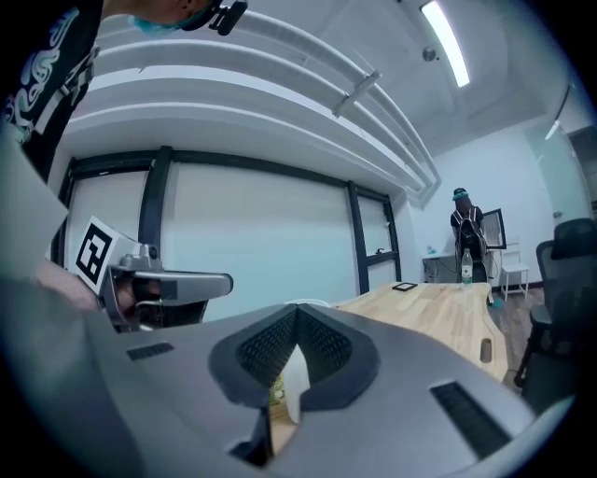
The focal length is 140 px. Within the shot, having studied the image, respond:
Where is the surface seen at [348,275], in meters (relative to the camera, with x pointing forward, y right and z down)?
(1.351, 0.496, 0.420)

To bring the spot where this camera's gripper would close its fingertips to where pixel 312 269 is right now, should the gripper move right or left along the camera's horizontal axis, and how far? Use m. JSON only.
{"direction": "right", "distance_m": 0.112}

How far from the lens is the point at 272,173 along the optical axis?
1.121 metres

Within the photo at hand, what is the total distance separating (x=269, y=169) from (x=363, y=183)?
111.9 centimetres

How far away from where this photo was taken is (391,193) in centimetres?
187.1

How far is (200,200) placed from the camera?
2.691ft

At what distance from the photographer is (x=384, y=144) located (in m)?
1.141

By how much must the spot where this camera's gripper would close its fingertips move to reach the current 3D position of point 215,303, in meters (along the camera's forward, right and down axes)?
(0.657, -0.530, 0.390)

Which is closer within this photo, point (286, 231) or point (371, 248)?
point (286, 231)

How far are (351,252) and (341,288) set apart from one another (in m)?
0.390

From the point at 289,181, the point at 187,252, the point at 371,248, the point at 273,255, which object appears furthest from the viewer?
the point at 371,248

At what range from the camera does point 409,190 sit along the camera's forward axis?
6.469ft

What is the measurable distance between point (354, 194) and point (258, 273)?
1.229 metres

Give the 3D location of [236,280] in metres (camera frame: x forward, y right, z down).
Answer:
(0.858, -0.416, 0.305)

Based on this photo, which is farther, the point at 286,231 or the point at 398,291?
the point at 286,231

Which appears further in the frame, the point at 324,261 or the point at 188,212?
the point at 324,261

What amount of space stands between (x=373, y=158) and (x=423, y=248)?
6.220 feet

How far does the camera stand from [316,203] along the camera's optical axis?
51.12 inches

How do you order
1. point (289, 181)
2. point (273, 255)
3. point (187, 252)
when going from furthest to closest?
point (289, 181), point (273, 255), point (187, 252)

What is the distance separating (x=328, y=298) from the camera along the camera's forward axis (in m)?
1.190

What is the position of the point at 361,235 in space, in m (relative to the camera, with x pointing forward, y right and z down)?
(1.386, 0.643, 0.014)

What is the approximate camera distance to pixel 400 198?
179.6cm

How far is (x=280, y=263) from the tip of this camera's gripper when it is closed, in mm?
946

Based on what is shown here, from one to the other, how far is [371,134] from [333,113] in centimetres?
46.3

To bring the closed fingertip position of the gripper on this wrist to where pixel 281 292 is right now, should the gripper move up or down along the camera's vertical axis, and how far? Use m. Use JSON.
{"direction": "down", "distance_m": 0.379}

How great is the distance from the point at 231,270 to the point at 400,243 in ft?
7.131

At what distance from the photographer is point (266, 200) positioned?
1055 mm
